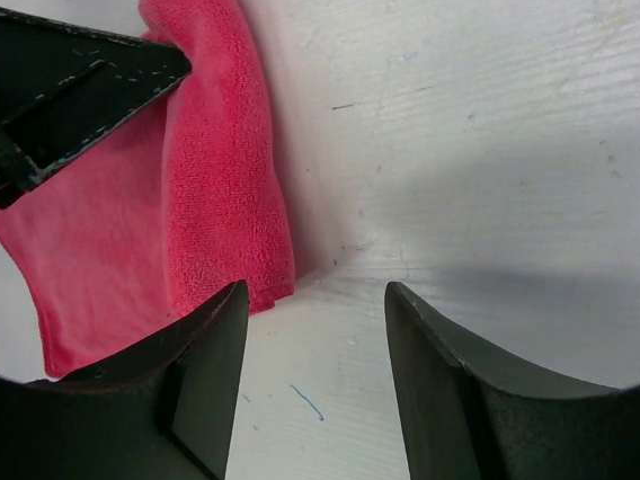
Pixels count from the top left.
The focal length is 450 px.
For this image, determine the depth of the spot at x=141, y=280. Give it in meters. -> 0.256 metres.
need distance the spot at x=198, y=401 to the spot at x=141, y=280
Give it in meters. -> 0.186 metres.
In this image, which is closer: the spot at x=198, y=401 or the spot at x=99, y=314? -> The spot at x=198, y=401.
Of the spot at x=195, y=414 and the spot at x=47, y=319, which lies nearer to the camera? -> The spot at x=195, y=414.
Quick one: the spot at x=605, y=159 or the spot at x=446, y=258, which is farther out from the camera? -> The spot at x=446, y=258.
